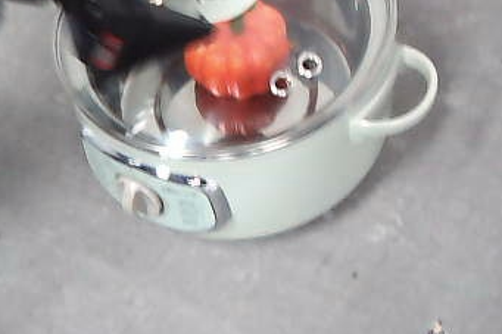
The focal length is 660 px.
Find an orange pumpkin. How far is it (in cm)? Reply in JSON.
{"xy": [233, 61], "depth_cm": 49.8}
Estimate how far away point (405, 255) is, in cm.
50.9
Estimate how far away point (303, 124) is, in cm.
41.5
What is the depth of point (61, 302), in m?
0.54
